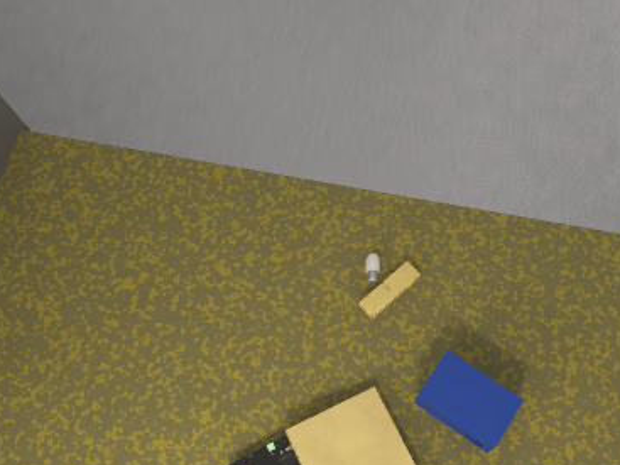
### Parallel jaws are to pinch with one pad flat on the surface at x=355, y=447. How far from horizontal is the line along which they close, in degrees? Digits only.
81

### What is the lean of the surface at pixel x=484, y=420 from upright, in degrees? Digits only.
90

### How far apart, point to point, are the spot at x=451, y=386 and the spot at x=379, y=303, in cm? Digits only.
14.6

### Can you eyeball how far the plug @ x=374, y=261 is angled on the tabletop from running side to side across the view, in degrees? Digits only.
88

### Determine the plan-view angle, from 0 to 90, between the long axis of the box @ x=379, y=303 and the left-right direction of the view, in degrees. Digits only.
40

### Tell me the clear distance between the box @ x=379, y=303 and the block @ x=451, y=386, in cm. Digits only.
9.7

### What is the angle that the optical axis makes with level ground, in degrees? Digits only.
67

